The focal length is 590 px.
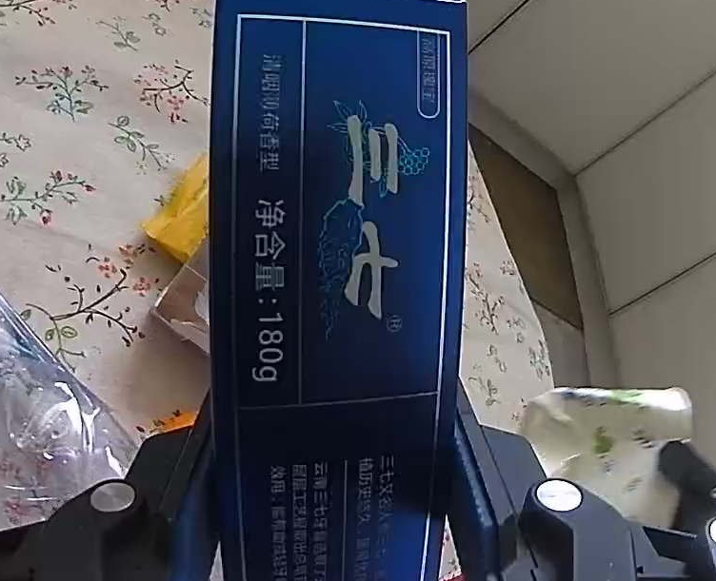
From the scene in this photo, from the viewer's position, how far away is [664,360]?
896 millimetres

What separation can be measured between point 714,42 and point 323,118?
1.212 m

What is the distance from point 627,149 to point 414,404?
1.244 meters

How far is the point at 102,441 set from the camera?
20.1 cm

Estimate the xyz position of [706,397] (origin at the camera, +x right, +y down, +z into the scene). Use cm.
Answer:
(54.8, 17.8, 80.0)

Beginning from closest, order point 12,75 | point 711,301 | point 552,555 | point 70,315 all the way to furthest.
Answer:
point 552,555 < point 70,315 < point 12,75 < point 711,301

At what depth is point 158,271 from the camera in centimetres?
29.4

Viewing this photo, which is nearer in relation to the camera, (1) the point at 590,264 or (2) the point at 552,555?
(2) the point at 552,555

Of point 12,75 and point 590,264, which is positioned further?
point 590,264

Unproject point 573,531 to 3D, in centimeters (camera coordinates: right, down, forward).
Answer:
(3.0, 3.4, 7.2)

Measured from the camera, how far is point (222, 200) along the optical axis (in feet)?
0.270

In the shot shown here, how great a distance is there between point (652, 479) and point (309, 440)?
0.221 m

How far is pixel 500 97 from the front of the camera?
1.127m

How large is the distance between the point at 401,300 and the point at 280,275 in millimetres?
20

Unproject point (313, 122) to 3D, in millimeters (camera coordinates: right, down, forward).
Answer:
(-6, -25, 83)

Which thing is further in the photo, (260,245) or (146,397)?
(146,397)

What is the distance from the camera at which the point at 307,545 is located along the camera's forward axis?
9.6 centimetres

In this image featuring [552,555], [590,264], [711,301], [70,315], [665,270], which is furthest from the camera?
[590,264]

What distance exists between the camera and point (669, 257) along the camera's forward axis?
3.180 ft

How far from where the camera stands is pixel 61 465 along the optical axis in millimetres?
185

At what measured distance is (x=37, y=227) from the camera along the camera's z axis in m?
0.258

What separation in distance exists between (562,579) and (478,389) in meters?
0.356

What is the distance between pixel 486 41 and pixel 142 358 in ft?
3.186
